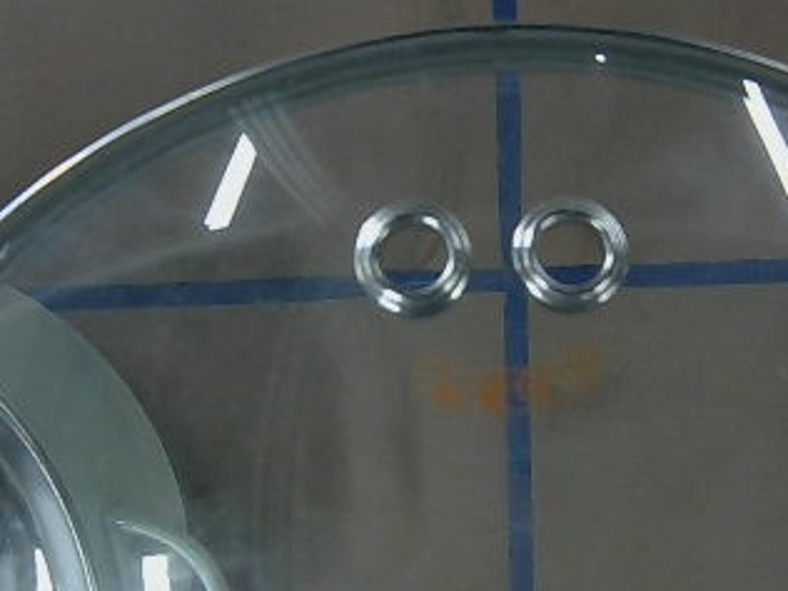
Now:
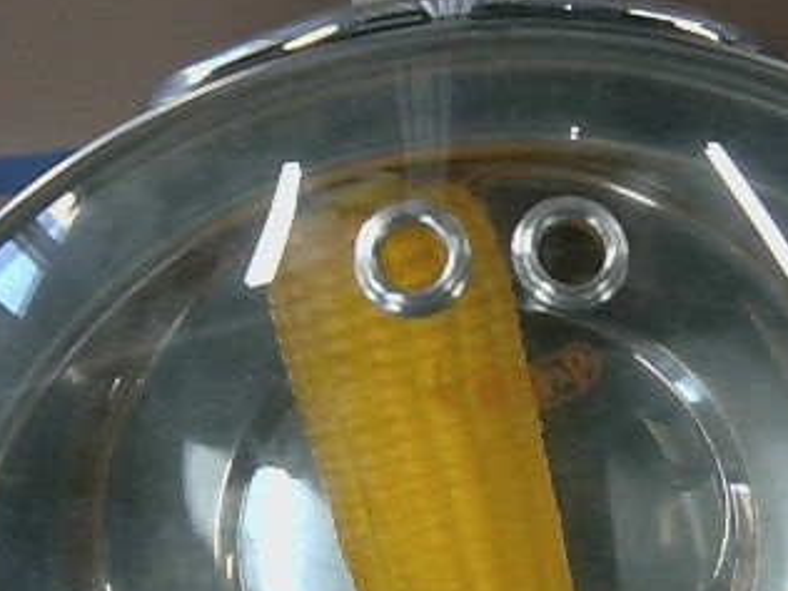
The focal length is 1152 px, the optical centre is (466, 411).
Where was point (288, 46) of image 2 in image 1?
out of view
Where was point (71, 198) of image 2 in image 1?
out of view
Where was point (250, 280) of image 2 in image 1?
out of view
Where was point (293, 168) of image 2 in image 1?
out of view
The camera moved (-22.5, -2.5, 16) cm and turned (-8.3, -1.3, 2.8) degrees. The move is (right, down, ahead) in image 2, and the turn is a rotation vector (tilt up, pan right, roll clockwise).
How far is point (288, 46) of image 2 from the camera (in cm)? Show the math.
In image 1: out of view, so can't triangulate
Depth ≈ 17.8 cm
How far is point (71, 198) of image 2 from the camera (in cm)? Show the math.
In image 1: out of view, so can't triangulate
Depth ≈ 18.0 cm
